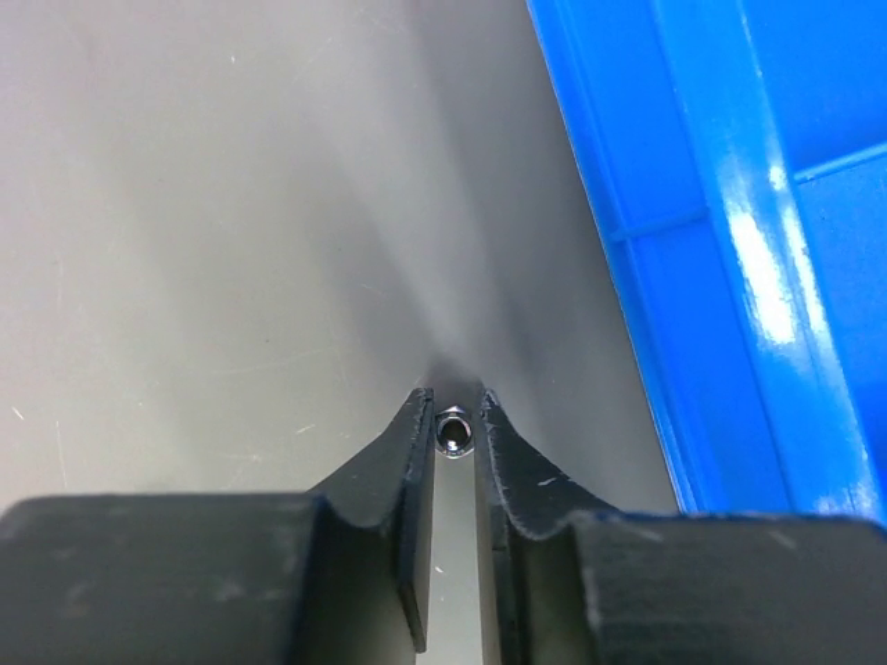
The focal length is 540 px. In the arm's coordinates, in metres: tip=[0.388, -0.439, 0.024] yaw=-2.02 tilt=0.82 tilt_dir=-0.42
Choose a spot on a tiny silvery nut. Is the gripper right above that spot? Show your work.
Tiny silvery nut: at (453, 432)
Where the gripper would land: (454, 401)
Error right in the image ≈ 0.000 m
Error up in the image ≈ -0.009 m
Image right, in the arm's axes = (cos(yaw), sin(yaw)) = (cos(-2.02), sin(-2.02)) = (-0.434, -0.901)
Image up, in the arm's axes = (-sin(yaw), cos(yaw)) = (0.901, -0.434)
Move = error right × image right + error up × image up = 0.000 × (-0.434, -0.901) + (-0.009) × (0.901, -0.434) = (-0.008, 0.004) m
New position = tip + move = (0.388, -0.439) + (-0.008, 0.004) = (0.380, -0.435) m
Length of the move = √((-0.008)² + 0.004²) = 0.009 m
Lined up (within 0.02 m)? 0.009 < 0.02, so yes
